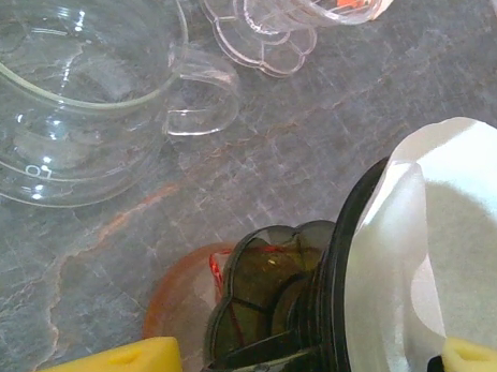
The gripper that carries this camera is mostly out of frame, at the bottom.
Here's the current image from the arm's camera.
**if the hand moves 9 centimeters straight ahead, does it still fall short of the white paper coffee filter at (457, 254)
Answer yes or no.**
No.

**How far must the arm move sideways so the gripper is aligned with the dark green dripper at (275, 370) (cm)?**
0.4 centimeters left.

